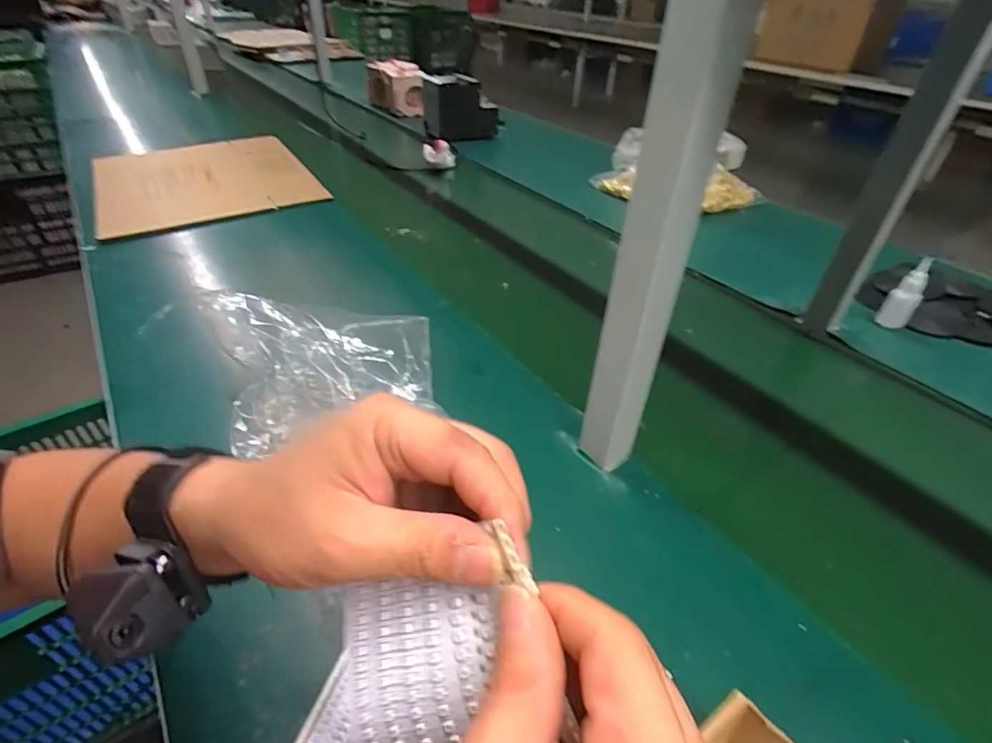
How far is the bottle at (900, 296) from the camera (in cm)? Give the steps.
Edges: (932, 257), (885, 328)
Actual size ≈ 12.4 cm
Size in the image = √((932 − 885)² + (328 − 257)²) = 85 px
Focal length ≈ 510 px
Distance from the camera = focal length × actual size / size in the image = 510 × 12.4 / 85 = 74.4 cm
